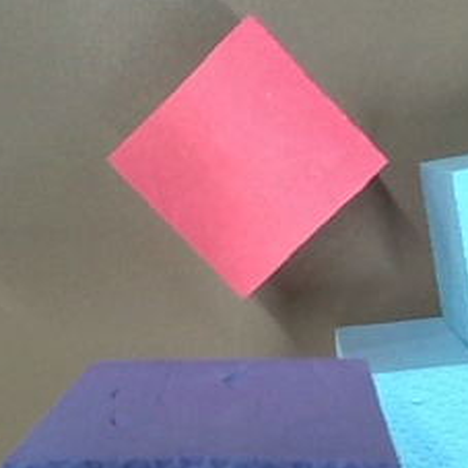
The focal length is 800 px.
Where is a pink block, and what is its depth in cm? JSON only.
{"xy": [248, 159], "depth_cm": 24.1}
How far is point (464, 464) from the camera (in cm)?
25.6
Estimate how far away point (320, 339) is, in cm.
31.1
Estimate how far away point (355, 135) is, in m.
0.239
